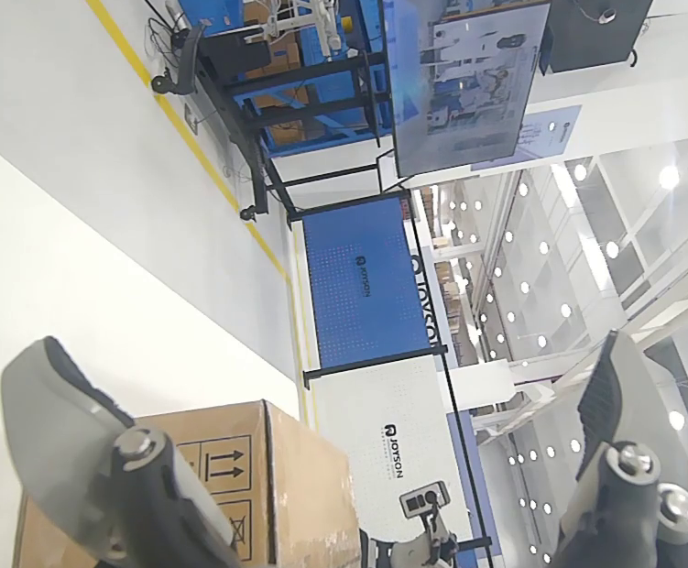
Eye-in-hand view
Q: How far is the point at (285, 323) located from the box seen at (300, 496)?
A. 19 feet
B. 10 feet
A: B. 10 feet
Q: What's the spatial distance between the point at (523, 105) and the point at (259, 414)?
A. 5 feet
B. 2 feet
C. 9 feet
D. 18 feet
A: C. 9 feet
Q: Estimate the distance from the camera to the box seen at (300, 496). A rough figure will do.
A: 1 foot.
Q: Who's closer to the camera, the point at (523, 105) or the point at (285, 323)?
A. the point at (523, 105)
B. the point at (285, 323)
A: A. the point at (523, 105)
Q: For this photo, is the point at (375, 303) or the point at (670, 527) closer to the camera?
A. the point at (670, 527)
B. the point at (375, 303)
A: A. the point at (670, 527)
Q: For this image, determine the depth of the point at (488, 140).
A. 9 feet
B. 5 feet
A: A. 9 feet
